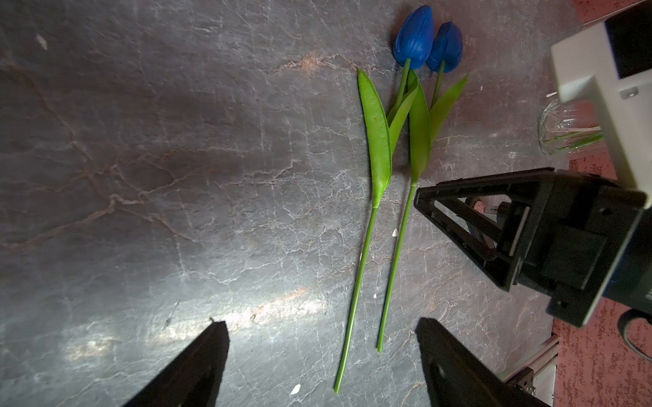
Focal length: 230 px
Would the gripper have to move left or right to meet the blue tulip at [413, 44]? Right.
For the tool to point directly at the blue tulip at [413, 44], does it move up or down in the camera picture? Up.
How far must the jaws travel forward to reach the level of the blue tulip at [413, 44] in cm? 18 centimetres.
